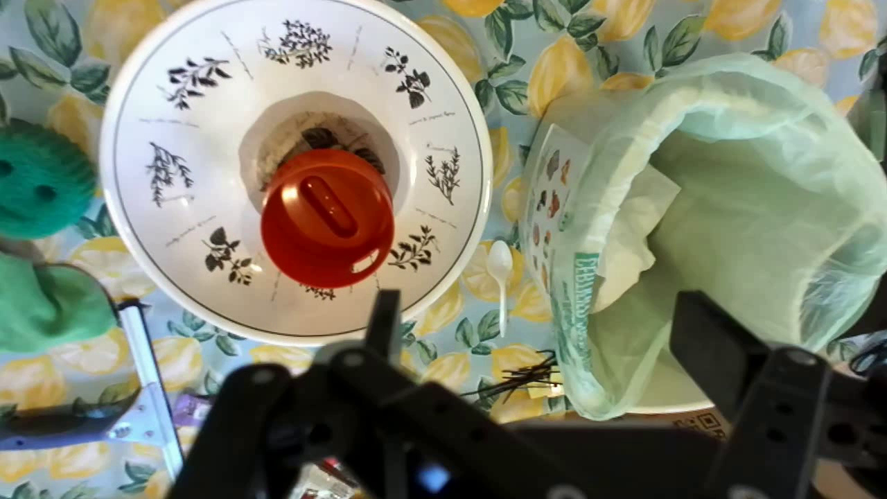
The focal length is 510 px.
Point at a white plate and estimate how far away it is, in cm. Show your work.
Location: (207, 132)
Opposite edges: (100, 173), (493, 173)
Size in the image = 493 - 100 = 393 px
Real size ~ 32.6 cm
Depth = focal length * real size / size in the image = 510 * 32.6 / 393 = 42.3 cm
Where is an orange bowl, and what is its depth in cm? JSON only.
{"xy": [327, 220], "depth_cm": 51.1}
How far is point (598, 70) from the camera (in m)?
0.520
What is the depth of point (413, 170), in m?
0.515
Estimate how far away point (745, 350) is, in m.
0.126
